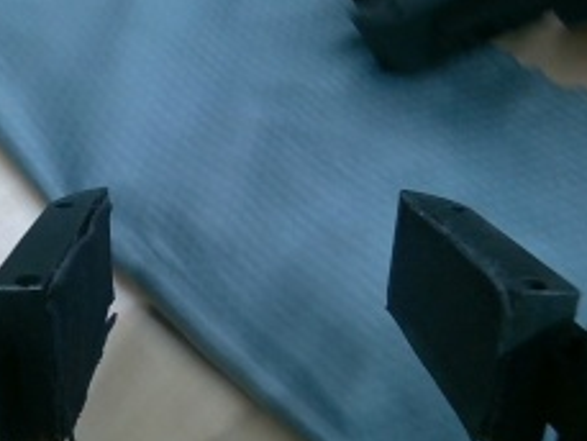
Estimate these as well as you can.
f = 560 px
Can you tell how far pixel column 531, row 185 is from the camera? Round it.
Around 0.15 meters.

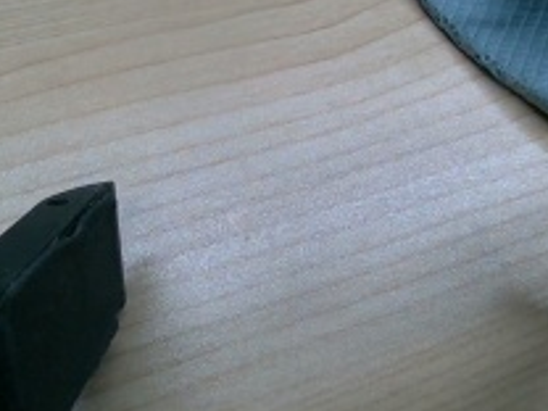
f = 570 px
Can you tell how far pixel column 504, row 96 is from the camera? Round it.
Around 0.12 meters.

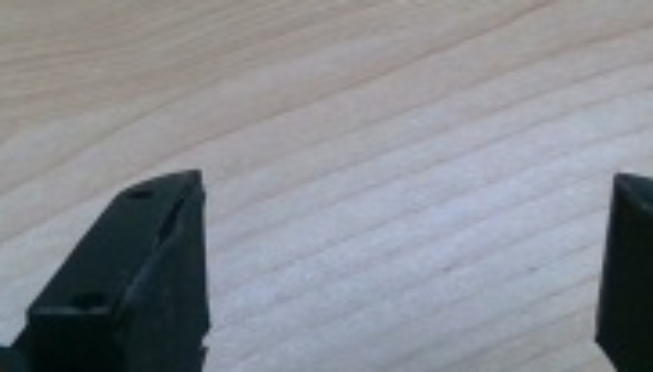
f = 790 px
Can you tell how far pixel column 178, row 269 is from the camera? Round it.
Around 0.09 meters.

